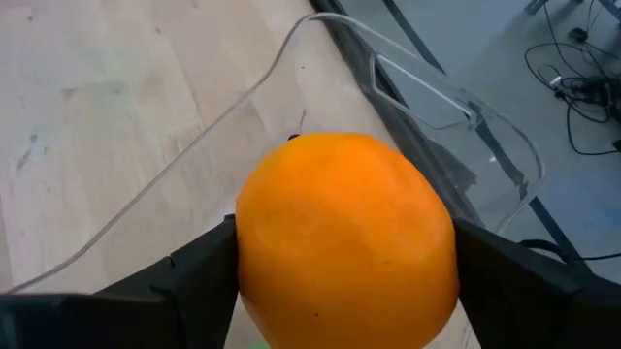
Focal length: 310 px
tool tip to the plain orange fruit seen at column 346, row 240: 3.2 centimetres
